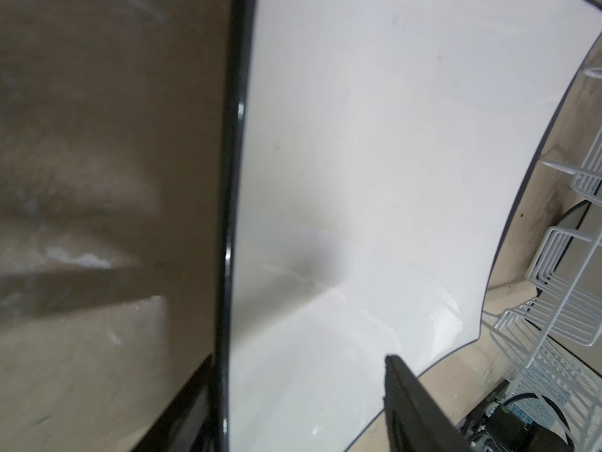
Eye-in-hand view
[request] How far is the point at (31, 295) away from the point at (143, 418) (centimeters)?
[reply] Around 6.9 centimeters.
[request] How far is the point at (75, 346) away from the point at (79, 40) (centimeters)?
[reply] Around 8.4 centimeters.
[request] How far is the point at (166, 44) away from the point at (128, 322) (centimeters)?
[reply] Around 8.4 centimeters.
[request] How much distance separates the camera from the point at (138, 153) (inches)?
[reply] Around 3.2 inches.
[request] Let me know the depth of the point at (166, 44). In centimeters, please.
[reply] Around 7.4 centimeters.
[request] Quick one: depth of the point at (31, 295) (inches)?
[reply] Around 3.3 inches.
